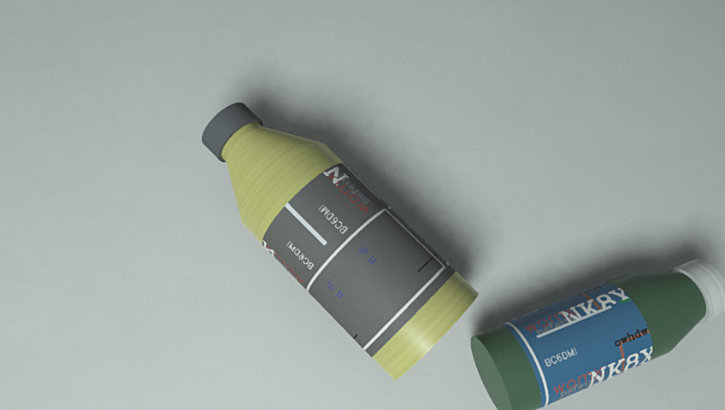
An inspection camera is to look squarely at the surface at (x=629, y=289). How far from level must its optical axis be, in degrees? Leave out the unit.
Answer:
47
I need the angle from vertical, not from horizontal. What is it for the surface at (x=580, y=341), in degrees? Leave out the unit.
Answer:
86
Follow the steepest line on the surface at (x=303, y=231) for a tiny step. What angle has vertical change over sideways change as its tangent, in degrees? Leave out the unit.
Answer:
27
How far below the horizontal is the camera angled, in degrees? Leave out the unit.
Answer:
74
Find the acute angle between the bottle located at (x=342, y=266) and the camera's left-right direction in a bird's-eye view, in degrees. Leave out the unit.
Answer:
45
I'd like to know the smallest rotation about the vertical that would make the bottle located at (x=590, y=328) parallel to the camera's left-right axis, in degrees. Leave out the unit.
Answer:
21
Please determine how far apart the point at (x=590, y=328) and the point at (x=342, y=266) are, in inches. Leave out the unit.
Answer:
5
